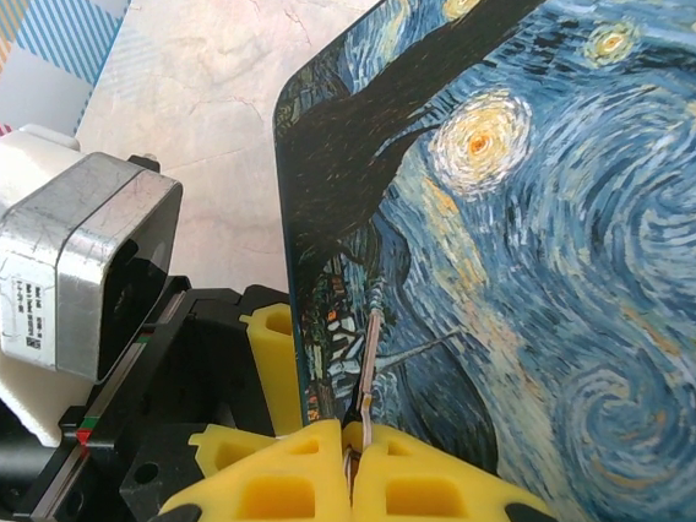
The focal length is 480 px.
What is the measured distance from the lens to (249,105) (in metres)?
0.31

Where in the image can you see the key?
[371, 354]

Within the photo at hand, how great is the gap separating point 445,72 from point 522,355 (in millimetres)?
70

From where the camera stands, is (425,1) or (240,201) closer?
(425,1)

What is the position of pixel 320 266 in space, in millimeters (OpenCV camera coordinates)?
(-7, 2, 129)

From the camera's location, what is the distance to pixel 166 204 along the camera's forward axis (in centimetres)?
11.7

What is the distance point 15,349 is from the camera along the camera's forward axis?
0.10 m

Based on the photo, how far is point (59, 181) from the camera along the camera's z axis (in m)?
0.10

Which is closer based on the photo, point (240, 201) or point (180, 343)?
point (180, 343)

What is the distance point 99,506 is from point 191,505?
90 mm

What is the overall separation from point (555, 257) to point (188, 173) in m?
0.30

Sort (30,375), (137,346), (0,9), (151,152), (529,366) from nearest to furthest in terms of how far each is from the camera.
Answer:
(529,366), (30,375), (137,346), (151,152), (0,9)

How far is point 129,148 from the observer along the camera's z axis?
0.43 m

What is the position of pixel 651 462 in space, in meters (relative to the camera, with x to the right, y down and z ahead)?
(0.045, 0.030, 0.071)

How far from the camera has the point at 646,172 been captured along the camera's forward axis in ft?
0.27

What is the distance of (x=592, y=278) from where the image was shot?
3.31 inches

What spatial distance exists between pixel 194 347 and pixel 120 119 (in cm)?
37.3

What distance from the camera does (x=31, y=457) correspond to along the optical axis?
14.0 centimetres
